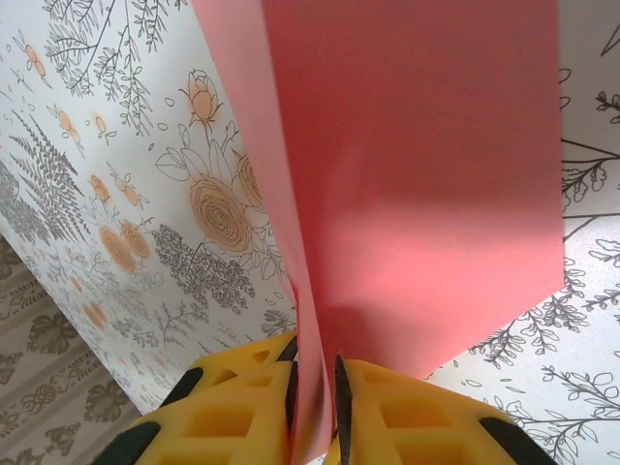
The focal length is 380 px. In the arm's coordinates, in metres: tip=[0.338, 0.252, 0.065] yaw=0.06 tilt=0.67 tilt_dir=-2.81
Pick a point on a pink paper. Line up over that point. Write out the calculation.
Pink paper: pixel (399, 121)
Going straight down, the gripper lands at: (317, 376)
Error right in the picture ≈ -0.007 m (measured parallel to the ground, though from here the point appears right of the landing spot)
Error up in the picture ≈ 0.050 m
Picture right, in the arm's axes = (cos(yaw), sin(yaw)) = (cos(0.06), sin(0.06)) = (0.998, 0.060)
Picture up, in the arm's axes = (-sin(yaw), cos(yaw)) = (-0.060, 0.998)
Move = error right · picture right + error up · picture up = -0.007 · (0.998, 0.060) + 0.050 · (-0.060, 0.998) = (-0.010, 0.049) m
Goal = tip + move = (0.338, 0.252) + (-0.010, 0.049) = (0.328, 0.301) m
Distance to move = √((-0.010)² + 0.049²) = 0.050 m
Lined up before the move (within 0.02 m)? 0.050 ≥ 0.02, so no
